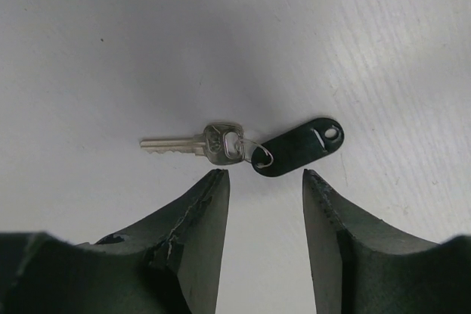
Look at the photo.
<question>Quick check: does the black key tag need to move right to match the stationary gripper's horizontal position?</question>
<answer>no</answer>
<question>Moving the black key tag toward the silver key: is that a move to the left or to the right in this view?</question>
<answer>left</answer>
